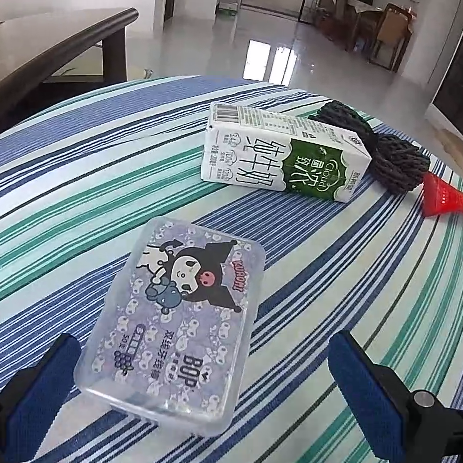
how far and which way, in camera directions (left/right, up/down, forward/back), is the white-green milk carton seen at <281, 159> from the cartoon lid seen at <176, 319>?

right 62 millimeters; up 88 millimeters; forward 83 millimeters

For the red wrapper seen at <451, 204> to reach the cartoon lid seen at <176, 319>, which depth direction relative to the camera is needed: farther or closer?

closer

Where is the red wrapper seen at <451, 204> relative to the white-green milk carton seen at <281, 159> in the image, left or right?

right

Which way in the image, up or down, should the robot move the red wrapper seen at <451, 204> to put it at the cartoon lid seen at <176, 319>?

down

